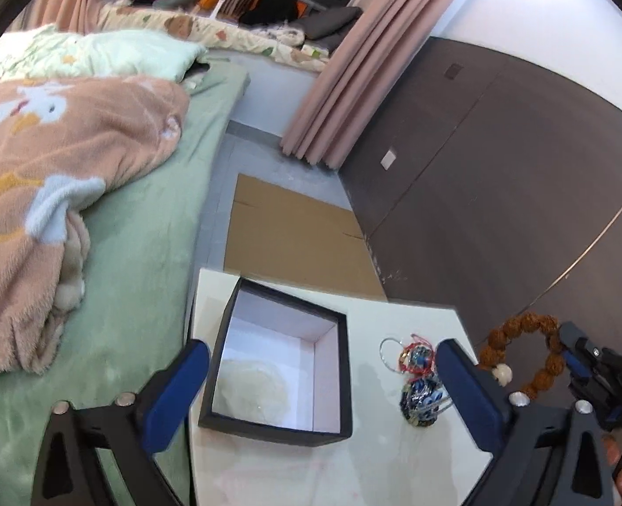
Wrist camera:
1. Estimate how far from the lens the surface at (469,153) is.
0.885 metres.
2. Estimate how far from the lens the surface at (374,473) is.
0.195 metres.
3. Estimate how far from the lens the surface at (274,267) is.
0.970 metres.
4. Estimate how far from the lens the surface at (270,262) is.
0.982 metres.
